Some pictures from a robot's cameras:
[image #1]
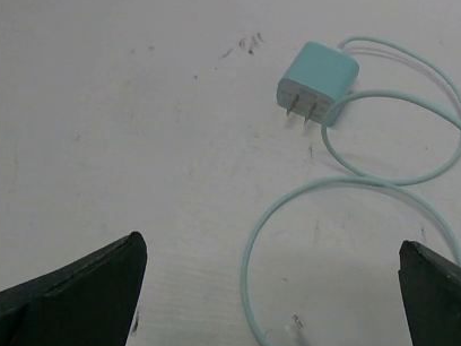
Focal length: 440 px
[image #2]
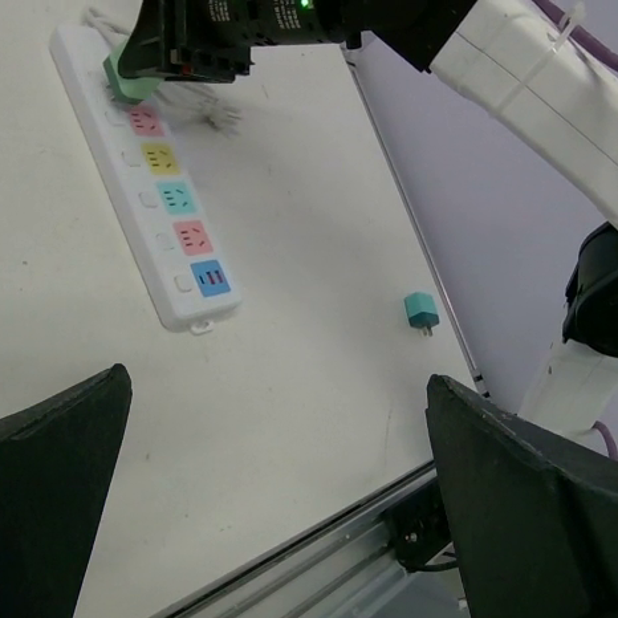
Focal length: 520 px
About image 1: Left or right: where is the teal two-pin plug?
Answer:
right
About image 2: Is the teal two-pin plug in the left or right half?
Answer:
left
